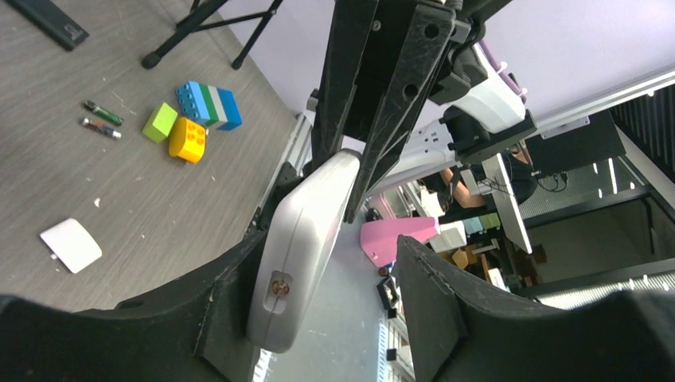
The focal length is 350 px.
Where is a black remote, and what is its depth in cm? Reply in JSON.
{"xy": [55, 31], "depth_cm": 39.7}
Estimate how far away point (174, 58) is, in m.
0.570
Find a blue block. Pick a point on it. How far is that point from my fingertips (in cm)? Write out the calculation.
Where the fingertips would meet: at (330, 234), depth ≈ 14.9 cm
Blue block: at (226, 95), depth ≈ 60.1 cm
Forward = object depth − fingertip depth = 60.1 − 14.9 = 45.2 cm
Right of the fingertips ≈ -19.2 cm
Down from the fingertips ≈ -18.8 cm
Straight-line distance = √(forward² + right² + down²) = √(45.2² + (-19.2)² + (-18.8)²) = 52.6 cm
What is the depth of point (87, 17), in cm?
45.3
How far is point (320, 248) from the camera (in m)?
0.100
